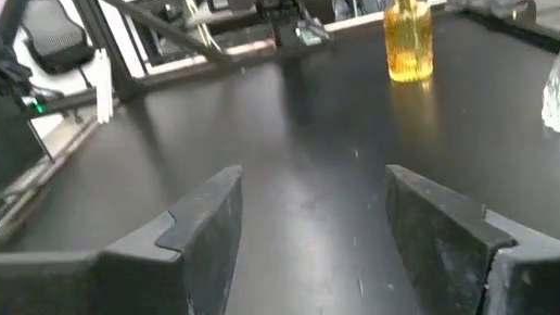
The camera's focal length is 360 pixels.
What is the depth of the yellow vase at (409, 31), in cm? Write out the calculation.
Actual span ≈ 6.3 cm
Edge pixels: (385, 34), (431, 30)
Span in the image = √((431 − 385)² + (34 − 30)²) = 46 px
Depth = focal length × actual span / span in the image = 360 × 6.3 / 46 = 49.3 cm
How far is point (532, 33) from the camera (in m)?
0.552
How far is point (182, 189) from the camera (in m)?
0.407
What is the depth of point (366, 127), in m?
0.434
